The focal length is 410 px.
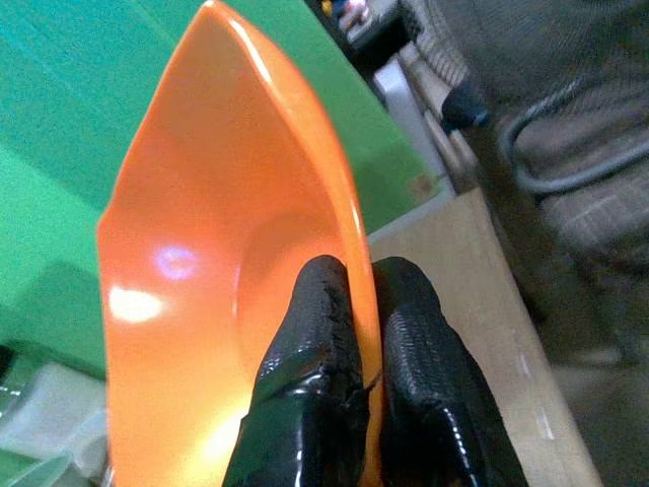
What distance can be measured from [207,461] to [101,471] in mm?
273

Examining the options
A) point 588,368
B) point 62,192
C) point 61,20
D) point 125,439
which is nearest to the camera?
point 125,439

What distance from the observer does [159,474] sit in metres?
0.186

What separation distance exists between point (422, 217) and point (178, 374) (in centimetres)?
25.8

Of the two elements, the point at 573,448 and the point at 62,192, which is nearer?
the point at 573,448

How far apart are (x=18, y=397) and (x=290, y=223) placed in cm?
53.6

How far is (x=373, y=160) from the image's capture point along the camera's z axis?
13.47 inches

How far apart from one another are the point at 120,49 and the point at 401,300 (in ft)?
1.012

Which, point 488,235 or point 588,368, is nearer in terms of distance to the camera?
point 488,235

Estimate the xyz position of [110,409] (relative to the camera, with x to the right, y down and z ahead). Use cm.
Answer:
(-10.5, 8.4, 20.0)

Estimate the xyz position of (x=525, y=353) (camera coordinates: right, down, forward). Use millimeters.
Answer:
(123, 70, 248)

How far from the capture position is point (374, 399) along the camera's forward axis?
66mm

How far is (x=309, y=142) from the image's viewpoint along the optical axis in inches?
3.02

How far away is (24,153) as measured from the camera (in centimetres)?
35.2

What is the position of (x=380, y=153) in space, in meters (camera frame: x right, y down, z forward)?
(0.048, -0.071, 0.343)

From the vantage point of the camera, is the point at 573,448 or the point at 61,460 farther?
the point at 61,460

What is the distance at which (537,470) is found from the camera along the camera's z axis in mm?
202

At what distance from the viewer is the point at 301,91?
82 millimetres

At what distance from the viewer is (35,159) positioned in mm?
356

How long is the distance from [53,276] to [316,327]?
19.18 inches

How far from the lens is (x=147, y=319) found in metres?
0.216

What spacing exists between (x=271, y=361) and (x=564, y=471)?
0.689ft

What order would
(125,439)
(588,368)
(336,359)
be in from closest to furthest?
(336,359), (125,439), (588,368)
